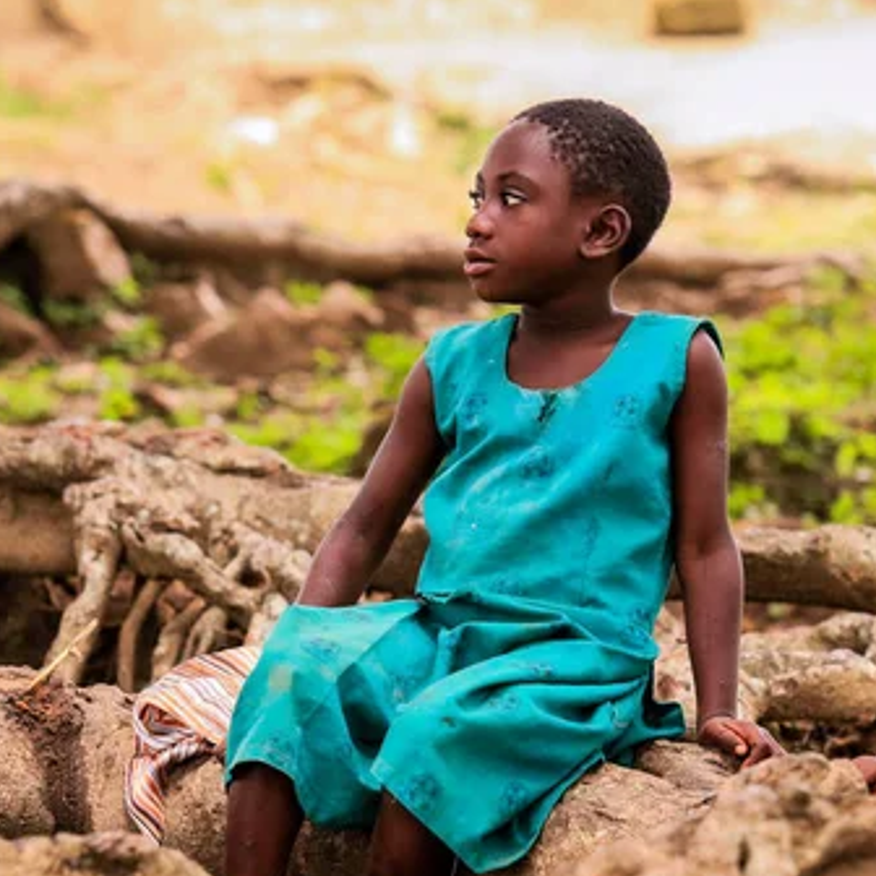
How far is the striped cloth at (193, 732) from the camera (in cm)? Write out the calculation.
Edge pixels: (228, 648), (158, 841)
Real size: about 35.7 cm
Apparent size = sqrt((228 - 158)^2 + (841 - 648)^2) = 205 px
Focal length: about 4450 px
Depth = focal length * real size / apparent size = 4450 * 35.7 / 205 = 775.0 cm
